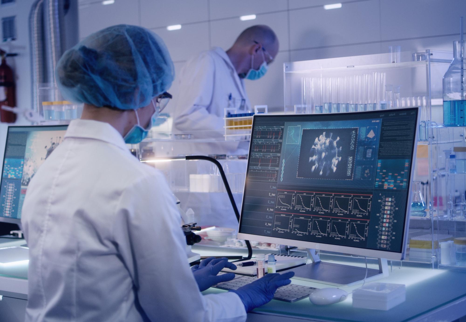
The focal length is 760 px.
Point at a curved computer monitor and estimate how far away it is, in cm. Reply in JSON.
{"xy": [331, 181], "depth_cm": 192.3}
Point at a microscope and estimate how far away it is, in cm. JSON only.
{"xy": [189, 233], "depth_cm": 207.9}
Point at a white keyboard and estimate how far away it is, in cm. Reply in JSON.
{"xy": [279, 294], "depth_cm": 179.5}
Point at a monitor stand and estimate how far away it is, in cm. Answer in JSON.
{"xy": [337, 272], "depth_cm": 197.5}
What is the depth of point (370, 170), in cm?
186.8
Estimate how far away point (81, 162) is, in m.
1.61
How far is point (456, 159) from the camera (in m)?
2.12
